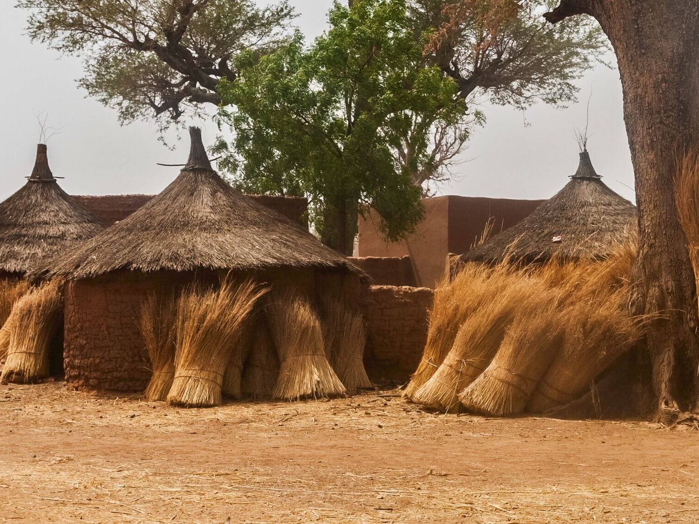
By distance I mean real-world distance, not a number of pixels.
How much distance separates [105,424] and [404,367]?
123 inches

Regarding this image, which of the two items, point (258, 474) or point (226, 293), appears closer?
point (258, 474)

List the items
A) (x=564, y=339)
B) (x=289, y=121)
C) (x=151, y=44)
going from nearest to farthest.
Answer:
(x=564, y=339) → (x=289, y=121) → (x=151, y=44)

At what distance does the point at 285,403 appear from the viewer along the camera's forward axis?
7.83 metres

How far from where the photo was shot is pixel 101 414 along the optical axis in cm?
748

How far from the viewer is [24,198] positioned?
11.5 m

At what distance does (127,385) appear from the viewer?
27.5 feet

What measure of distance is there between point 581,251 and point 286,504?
7769mm

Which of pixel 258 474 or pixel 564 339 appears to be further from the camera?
pixel 564 339

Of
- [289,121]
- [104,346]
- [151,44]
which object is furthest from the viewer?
[151,44]

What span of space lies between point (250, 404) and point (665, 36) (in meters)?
4.11

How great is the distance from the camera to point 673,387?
6.89m

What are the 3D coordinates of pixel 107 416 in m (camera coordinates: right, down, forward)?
(-1.78, 1.14, 7.36)

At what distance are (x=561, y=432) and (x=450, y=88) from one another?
8.64 metres

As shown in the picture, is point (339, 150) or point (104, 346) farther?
point (339, 150)

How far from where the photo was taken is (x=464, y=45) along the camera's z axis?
19.6 m

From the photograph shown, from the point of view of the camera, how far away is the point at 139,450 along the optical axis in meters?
5.85

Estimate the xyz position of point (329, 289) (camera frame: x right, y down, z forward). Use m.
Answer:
(-0.18, 0.25, 9.18)

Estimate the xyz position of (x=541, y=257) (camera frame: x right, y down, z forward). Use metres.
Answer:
(2.29, -0.06, 11.88)

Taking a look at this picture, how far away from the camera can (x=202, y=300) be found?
25.9ft

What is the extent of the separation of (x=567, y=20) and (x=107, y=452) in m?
15.8

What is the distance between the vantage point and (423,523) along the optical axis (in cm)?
405

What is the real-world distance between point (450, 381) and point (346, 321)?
1.74 metres
